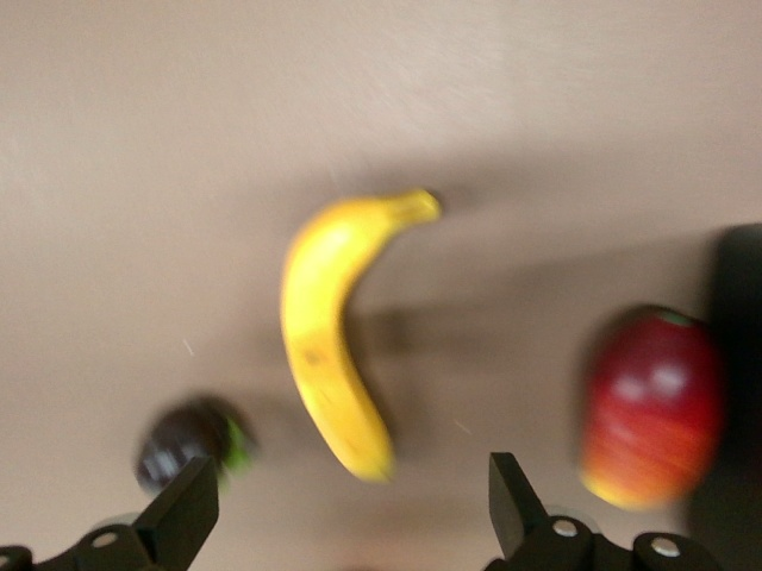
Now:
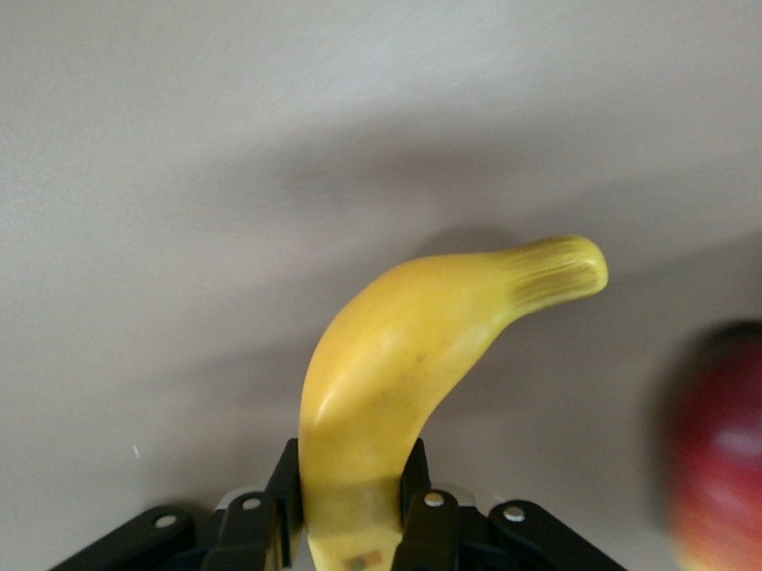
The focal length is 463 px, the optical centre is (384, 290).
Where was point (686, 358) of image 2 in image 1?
[612, 328]
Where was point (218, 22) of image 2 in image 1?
[306, 39]
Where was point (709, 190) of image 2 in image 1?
[637, 202]
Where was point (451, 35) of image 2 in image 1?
[466, 69]
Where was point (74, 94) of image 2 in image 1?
[197, 75]
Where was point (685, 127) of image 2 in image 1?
[623, 155]
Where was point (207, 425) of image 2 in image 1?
[246, 335]
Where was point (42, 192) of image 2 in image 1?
[159, 141]
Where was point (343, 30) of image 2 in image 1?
[391, 56]
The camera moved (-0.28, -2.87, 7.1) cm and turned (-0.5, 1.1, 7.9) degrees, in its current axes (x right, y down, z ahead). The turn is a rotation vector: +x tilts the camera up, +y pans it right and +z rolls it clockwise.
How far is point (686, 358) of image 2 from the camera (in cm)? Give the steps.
Match in image 1: (612, 328)
Lens distortion: small
Without the rotation = (612, 328) rotated by (0.5, -1.1, -7.9) degrees = (604, 293)
Disparity in x = 604 - 686 = -82 px
Pixels from centre = 604 - 384 = 220 px
Depth = (focal length * move right - pixels from centre * move ahead) / disparity = (463 * (-0.28) - 220 * 7.1) / (-82) = (-129.64 - 1562) / (-82) = -1691.64 / (-82) = 20.6 cm
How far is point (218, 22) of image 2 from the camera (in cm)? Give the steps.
Match in image 1: (306, 39)
Lens distortion: small
Without the rotation = (306, 39) rotated by (0.5, -1.1, -7.9) degrees = (262, 47)
Disparity in x = 262 - 218 = 44 px
Pixels from centre = 262 - 384 = -122 px
Depth = (focal length * move right - pixels from centre * move ahead) / disparity = (463 * (-0.28) - (-122) * 7.1) / 44 = (-129.64 - (-866.2)) / 44 = 736.56 / 44 = 16.7 cm
